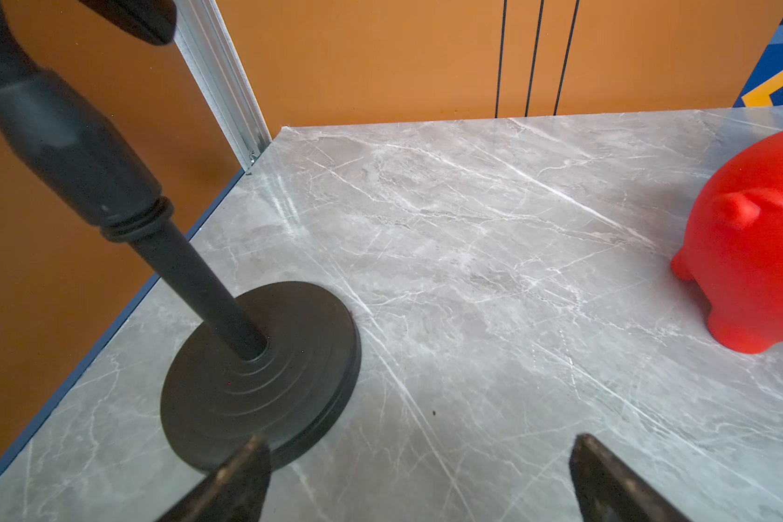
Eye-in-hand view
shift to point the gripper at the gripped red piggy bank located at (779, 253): Right by 0.159 meters, up by 0.033 meters
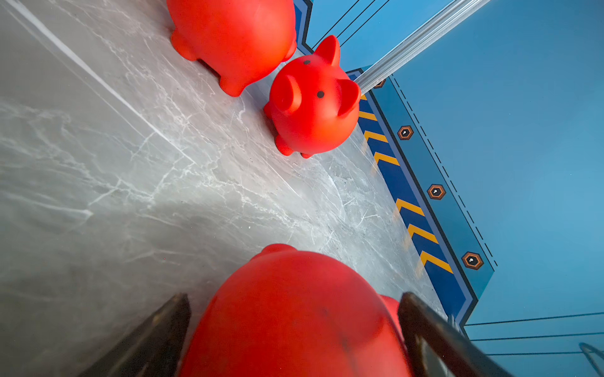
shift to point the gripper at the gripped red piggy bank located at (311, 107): Right by 0.016 meters, up by 0.058 meters
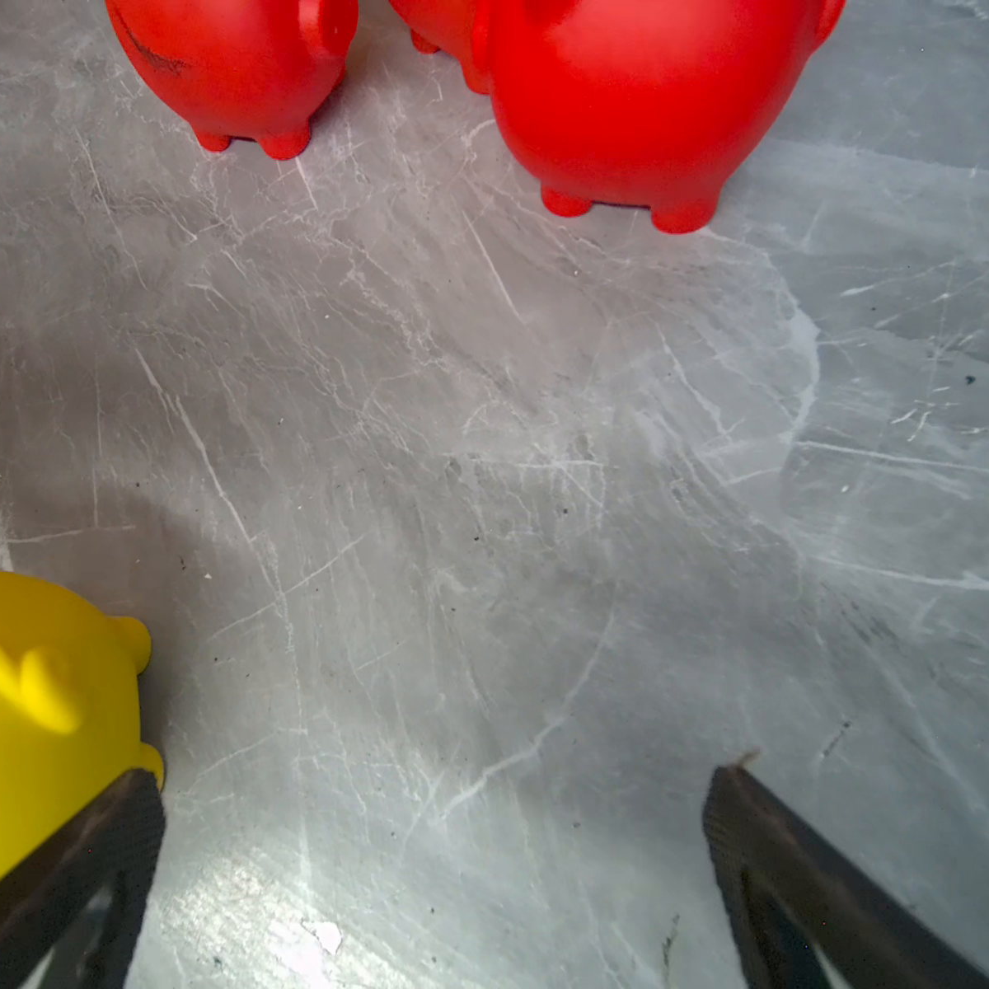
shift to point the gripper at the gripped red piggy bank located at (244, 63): Left by 0.087 meters, up by 0.134 meters
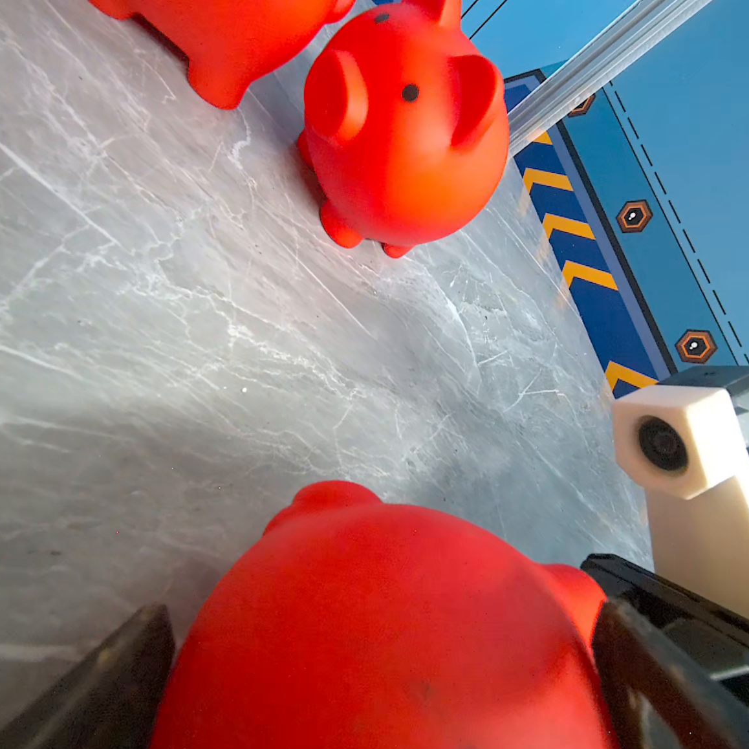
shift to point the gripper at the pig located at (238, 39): Left by 0.063 meters, up by 0.126 meters
